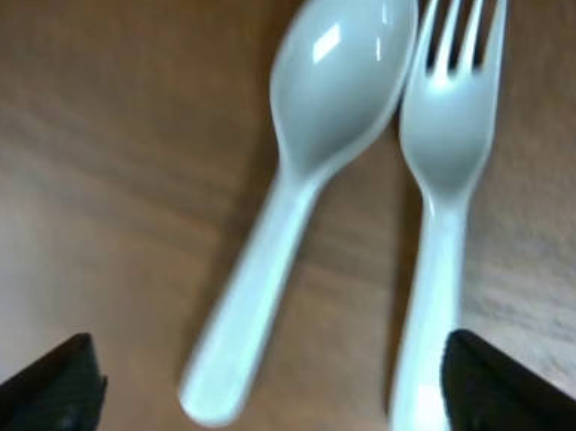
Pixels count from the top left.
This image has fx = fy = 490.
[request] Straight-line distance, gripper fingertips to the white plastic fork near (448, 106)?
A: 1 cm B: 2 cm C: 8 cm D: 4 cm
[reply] C
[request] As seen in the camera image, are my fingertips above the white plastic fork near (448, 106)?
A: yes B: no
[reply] B
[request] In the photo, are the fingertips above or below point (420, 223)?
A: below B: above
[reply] A
